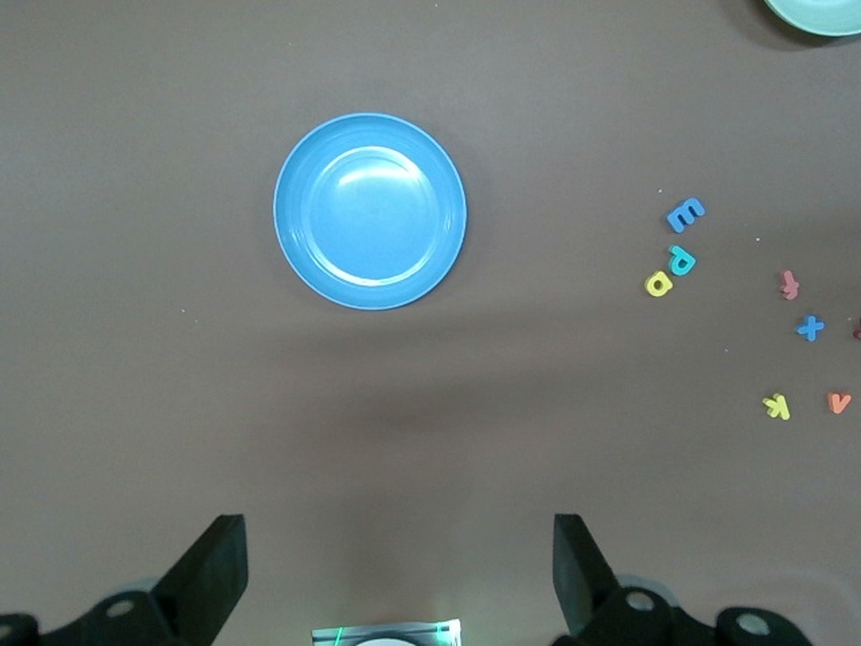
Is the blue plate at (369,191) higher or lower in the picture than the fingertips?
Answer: higher
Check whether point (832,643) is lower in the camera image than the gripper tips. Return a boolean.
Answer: true
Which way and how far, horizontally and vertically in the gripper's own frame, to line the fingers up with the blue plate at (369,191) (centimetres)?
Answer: left 5.8 / up 17.1
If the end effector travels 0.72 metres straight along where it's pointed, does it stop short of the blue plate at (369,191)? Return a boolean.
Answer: false
